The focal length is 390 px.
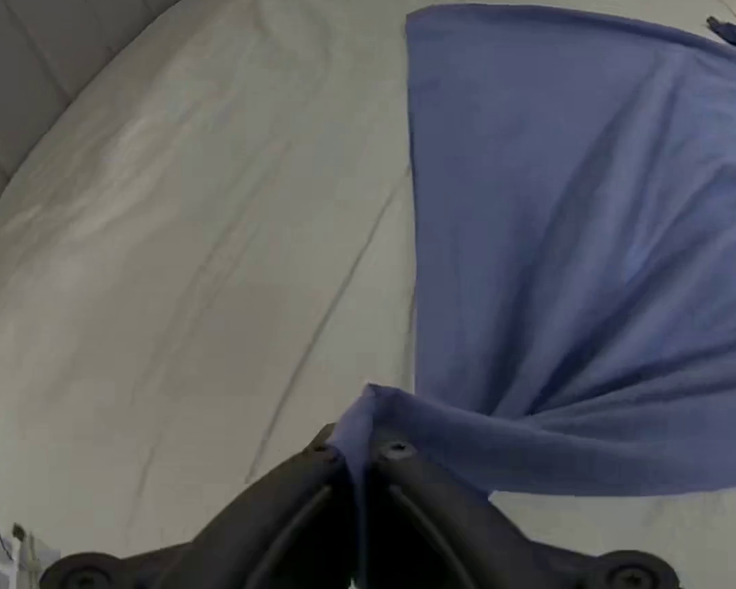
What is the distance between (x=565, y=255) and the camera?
0.623ft

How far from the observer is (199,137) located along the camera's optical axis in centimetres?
29.0

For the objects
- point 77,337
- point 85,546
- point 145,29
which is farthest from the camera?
point 145,29

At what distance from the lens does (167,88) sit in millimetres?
355

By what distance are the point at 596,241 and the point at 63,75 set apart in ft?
2.272

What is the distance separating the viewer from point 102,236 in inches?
9.90

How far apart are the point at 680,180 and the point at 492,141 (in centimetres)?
14.0

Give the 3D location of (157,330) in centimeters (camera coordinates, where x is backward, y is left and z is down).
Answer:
(-20.4, 12.1, 2.2)

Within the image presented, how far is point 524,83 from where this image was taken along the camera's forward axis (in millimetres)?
264

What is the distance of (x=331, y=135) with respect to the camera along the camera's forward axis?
0.856 ft

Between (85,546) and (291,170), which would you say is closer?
(85,546)

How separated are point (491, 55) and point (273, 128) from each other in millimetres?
200

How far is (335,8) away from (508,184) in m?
0.352

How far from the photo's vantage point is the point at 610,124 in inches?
9.29

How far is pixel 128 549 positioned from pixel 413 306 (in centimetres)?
19.4

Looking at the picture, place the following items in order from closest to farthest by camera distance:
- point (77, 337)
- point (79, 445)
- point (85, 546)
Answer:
point (85, 546), point (79, 445), point (77, 337)

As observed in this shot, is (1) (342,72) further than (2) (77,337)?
Yes

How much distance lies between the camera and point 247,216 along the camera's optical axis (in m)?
0.234

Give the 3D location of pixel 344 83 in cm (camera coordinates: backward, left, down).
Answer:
(-29.4, 1.9, -17.7)

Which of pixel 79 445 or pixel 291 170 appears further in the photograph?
pixel 291 170

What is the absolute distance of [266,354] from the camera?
0.617ft

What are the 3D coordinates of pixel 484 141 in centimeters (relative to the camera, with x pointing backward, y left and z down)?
(-23.8, -7.8, -10.1)

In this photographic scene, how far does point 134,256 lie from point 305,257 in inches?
5.03
